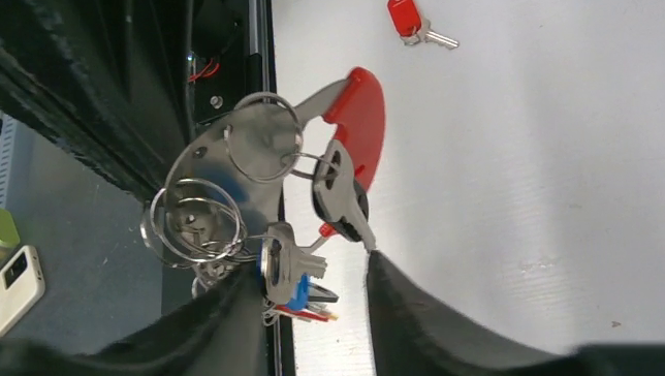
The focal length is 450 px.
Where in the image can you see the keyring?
(257, 148)

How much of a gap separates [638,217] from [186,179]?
0.29 meters

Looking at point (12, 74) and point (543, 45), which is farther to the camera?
point (543, 45)

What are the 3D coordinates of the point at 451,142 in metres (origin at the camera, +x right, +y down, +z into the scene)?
(0.094, -0.036, 0.357)

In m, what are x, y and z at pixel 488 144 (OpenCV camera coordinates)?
(0.118, -0.033, 0.343)

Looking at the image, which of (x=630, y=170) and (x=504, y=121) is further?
(x=504, y=121)

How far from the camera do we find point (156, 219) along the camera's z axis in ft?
0.39

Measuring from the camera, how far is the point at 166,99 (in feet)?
0.39

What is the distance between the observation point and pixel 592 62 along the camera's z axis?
326 mm

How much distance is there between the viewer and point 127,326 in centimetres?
46.6

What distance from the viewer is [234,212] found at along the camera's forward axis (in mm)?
125

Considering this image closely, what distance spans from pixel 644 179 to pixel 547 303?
0.10 m

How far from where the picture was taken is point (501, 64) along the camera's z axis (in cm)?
35.6

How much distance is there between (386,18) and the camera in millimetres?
417

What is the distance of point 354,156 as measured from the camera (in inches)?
6.42

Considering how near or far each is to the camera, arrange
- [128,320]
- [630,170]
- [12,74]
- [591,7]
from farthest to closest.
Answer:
1. [128,320]
2. [591,7]
3. [630,170]
4. [12,74]

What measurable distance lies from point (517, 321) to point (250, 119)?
257 mm

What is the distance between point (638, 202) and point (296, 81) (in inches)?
11.90
